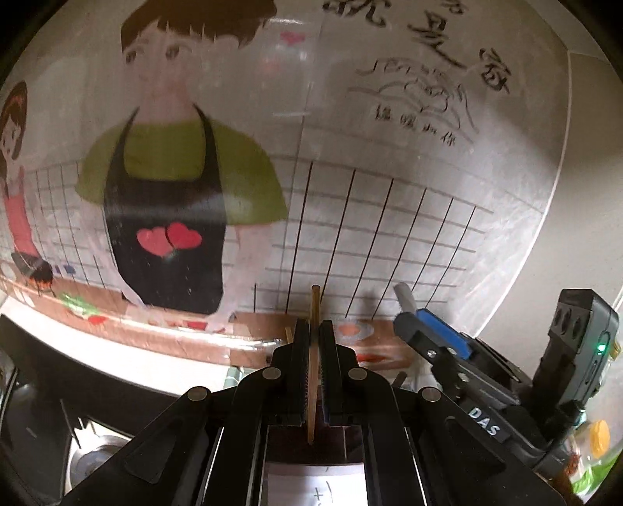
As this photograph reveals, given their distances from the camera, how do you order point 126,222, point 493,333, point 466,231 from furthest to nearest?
point 493,333 > point 466,231 > point 126,222

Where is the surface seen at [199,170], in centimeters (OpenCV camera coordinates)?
(-10.7, -8.8, 19.7)

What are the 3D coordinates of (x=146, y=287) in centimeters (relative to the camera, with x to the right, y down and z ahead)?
(-22.2, 3.2, 26.6)

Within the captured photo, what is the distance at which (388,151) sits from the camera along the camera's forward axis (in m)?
0.202

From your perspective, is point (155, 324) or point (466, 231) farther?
point (155, 324)

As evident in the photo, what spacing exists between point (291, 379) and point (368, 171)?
0.198 metres

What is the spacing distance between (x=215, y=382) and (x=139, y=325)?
0.496 feet

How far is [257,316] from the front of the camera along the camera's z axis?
0.998ft

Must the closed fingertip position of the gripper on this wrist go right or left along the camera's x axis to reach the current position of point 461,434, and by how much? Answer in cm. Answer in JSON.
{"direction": "right", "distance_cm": 4.1}

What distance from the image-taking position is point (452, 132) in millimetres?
190

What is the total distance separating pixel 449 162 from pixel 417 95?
0.080 metres

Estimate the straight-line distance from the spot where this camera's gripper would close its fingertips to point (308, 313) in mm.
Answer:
179

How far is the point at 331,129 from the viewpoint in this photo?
0.619ft

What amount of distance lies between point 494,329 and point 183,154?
55.3 cm

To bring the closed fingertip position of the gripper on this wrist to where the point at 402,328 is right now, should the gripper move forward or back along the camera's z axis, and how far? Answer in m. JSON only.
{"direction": "forward", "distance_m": 0.025}

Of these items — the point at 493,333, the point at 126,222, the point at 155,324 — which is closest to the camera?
the point at 126,222

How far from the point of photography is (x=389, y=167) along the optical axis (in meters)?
0.211

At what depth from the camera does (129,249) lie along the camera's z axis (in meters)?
0.233

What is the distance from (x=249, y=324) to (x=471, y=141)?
35.8cm

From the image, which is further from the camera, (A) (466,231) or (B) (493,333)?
(B) (493,333)

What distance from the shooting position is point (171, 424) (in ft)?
0.152

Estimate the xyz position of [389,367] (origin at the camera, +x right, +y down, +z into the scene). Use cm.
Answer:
(13.5, 18.0, 37.6)

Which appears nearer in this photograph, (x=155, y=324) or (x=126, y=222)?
(x=126, y=222)

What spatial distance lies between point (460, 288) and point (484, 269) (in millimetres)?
51

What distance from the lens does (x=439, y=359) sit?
5.00 inches

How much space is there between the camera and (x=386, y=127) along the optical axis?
0.188 metres

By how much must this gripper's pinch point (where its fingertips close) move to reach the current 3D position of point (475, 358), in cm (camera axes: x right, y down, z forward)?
(12.8, 3.9, 1.5)
